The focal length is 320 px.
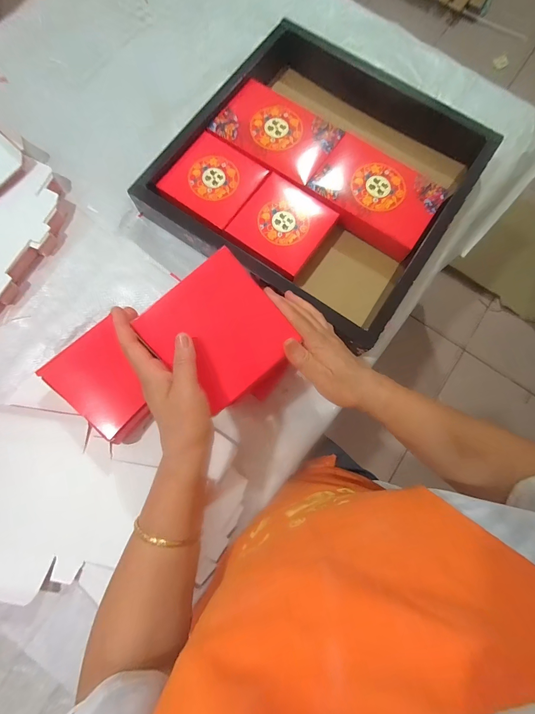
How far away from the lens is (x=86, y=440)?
1.448ft

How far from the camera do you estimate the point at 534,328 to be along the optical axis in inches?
45.42

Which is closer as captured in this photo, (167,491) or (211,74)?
(167,491)

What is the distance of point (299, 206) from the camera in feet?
1.596

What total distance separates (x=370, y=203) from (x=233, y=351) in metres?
0.338

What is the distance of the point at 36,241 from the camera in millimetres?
482

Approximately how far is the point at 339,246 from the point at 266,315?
0.258 metres

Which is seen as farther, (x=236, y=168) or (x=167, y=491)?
(x=236, y=168)

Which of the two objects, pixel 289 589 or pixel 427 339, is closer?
pixel 289 589

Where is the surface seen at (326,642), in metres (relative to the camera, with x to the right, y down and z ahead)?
(0.030, 0.145, 0.160)

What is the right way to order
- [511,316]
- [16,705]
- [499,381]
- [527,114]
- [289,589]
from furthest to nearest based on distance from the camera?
1. [511,316]
2. [499,381]
3. [527,114]
4. [16,705]
5. [289,589]

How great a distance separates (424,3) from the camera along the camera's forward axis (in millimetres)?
1384

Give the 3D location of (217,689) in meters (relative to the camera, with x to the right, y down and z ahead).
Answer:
(-0.026, 0.172, 0.163)

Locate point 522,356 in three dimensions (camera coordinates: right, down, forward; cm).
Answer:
(95.7, -0.2, 118.1)

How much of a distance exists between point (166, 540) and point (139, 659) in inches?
3.51

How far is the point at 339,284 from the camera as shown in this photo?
0.515m

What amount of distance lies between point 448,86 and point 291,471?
740 mm

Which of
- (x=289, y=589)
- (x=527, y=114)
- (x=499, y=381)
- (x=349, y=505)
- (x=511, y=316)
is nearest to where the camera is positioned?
(x=289, y=589)

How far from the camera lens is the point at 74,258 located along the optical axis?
503 millimetres

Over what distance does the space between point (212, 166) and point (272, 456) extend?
453mm

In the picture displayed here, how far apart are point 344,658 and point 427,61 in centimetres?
85.6

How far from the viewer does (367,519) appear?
9.19 inches

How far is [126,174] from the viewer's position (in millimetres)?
540
